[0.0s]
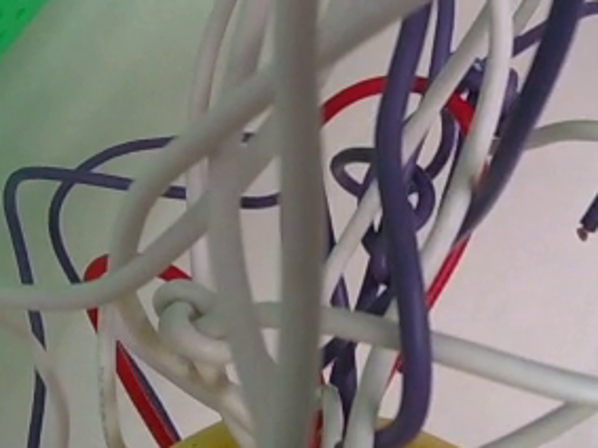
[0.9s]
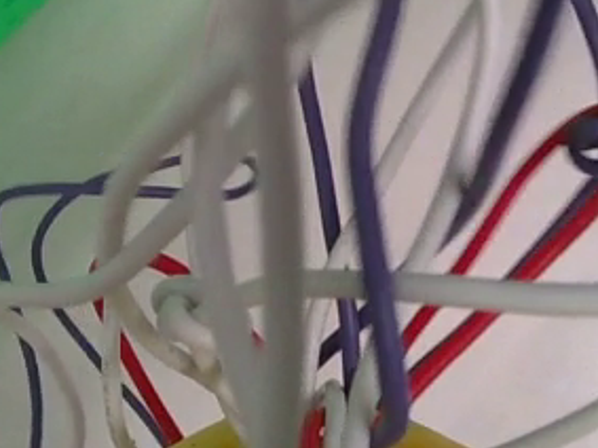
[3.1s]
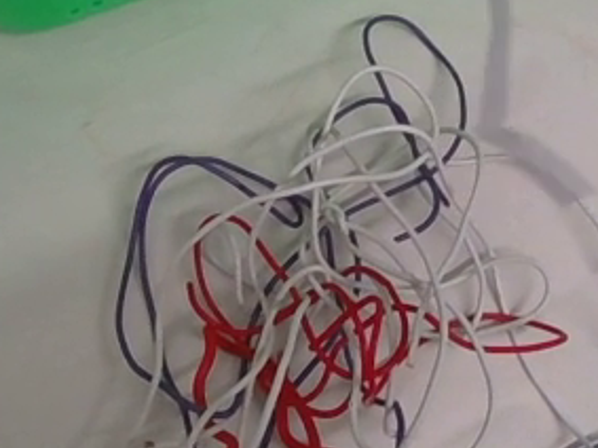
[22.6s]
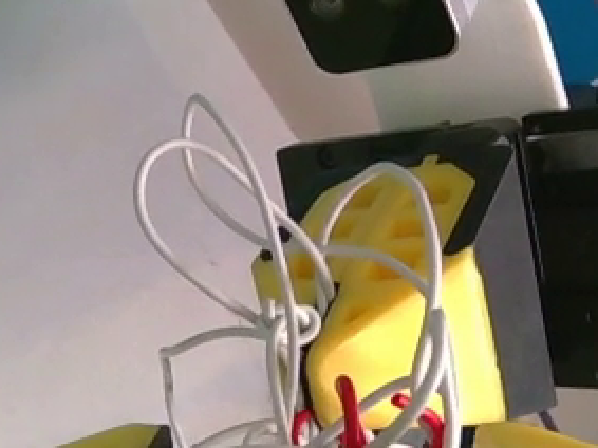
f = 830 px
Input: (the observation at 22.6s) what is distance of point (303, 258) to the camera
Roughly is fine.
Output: 17 cm
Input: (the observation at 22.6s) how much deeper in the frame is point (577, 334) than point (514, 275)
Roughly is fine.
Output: 3 cm
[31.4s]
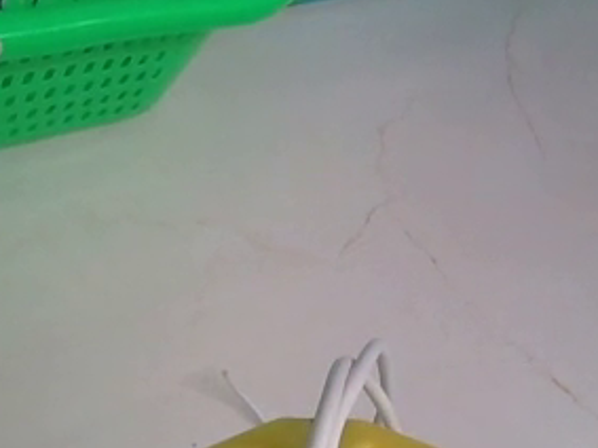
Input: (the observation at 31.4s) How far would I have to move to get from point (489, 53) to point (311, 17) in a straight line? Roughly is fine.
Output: 12 cm
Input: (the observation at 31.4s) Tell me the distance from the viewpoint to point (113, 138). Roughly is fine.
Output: 34 cm
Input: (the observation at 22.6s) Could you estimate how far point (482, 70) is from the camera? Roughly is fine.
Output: 21 cm
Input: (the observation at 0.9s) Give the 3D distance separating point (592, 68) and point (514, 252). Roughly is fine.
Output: 5 cm
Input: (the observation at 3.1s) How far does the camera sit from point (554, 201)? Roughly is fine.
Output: 26 cm
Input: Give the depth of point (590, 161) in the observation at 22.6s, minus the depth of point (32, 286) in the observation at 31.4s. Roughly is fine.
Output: -9 cm
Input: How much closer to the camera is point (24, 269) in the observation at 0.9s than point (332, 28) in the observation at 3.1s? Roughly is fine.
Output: 6 cm
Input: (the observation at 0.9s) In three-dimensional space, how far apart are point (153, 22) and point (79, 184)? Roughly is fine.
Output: 5 cm
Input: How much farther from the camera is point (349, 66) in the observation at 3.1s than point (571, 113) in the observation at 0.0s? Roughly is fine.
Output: 6 cm
